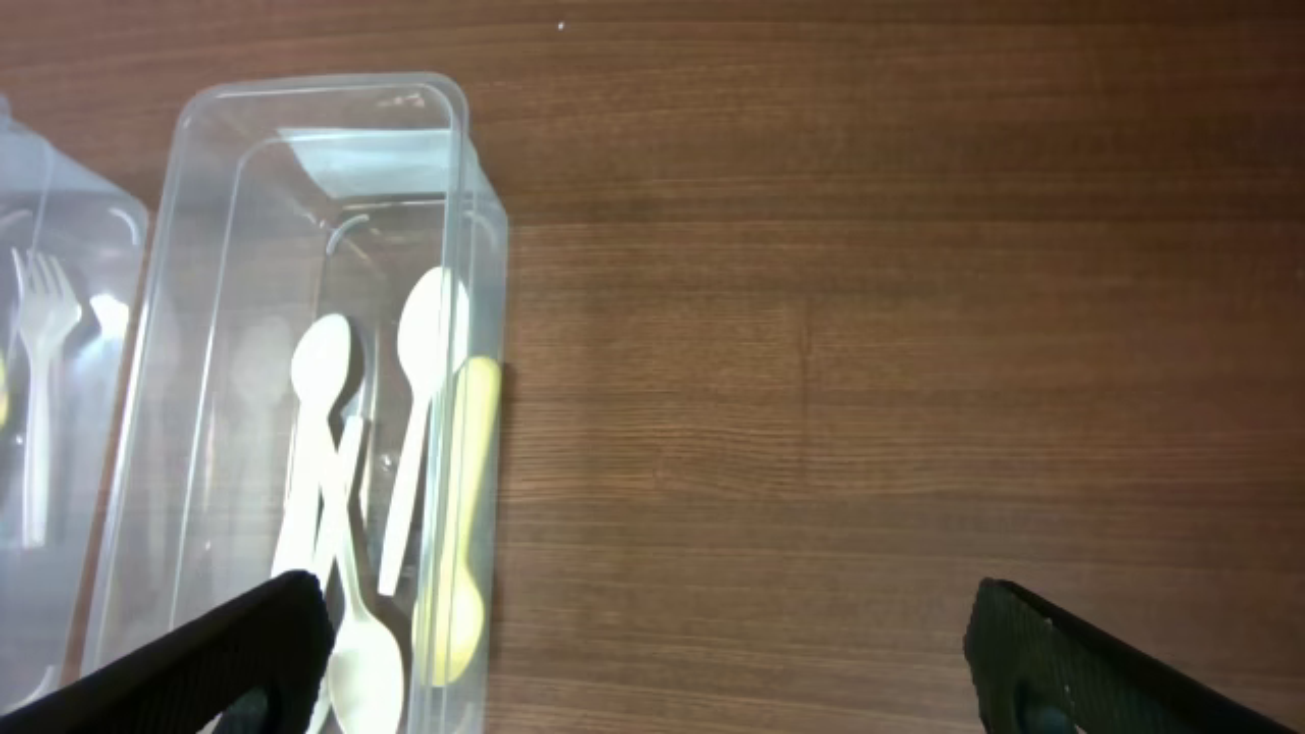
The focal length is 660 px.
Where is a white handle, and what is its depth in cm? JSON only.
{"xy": [388, 590], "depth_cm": 33.2}
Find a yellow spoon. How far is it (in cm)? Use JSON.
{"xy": [441, 659], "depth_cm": 29.7}
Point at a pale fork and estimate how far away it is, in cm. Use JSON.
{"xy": [47, 296], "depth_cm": 38.8}
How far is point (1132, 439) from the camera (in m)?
0.319
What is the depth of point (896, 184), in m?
0.358
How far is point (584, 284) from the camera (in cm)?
36.1
